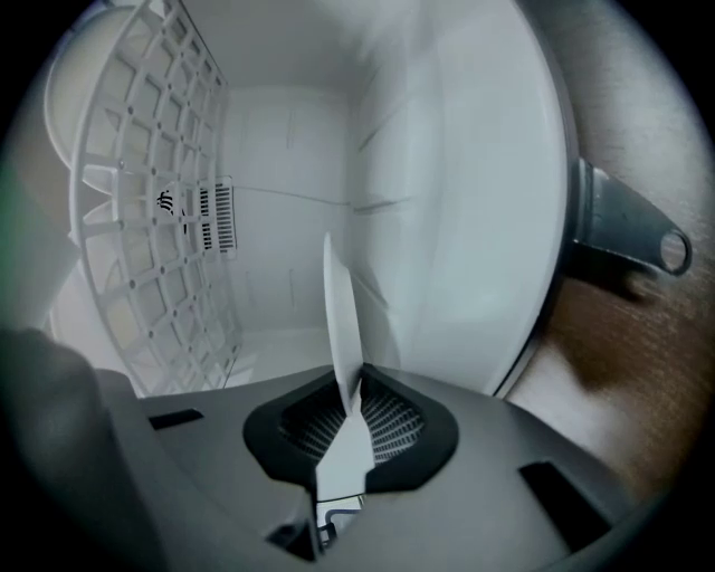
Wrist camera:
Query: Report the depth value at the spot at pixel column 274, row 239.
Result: 7.7 inches
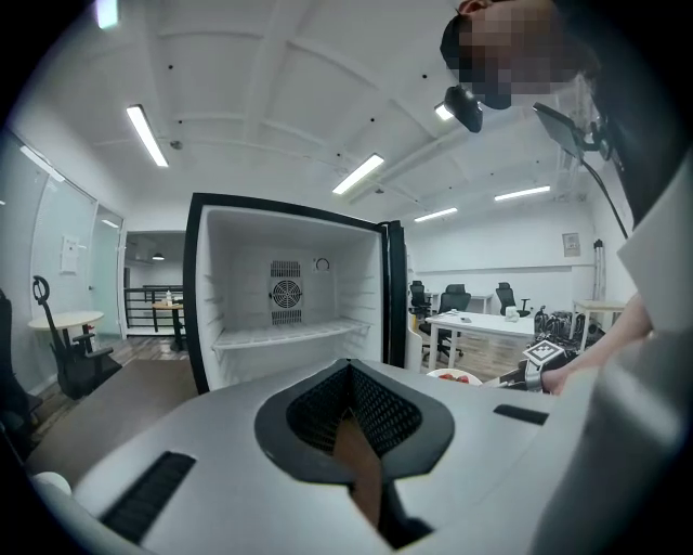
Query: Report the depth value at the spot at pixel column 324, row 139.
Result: 97.0 inches
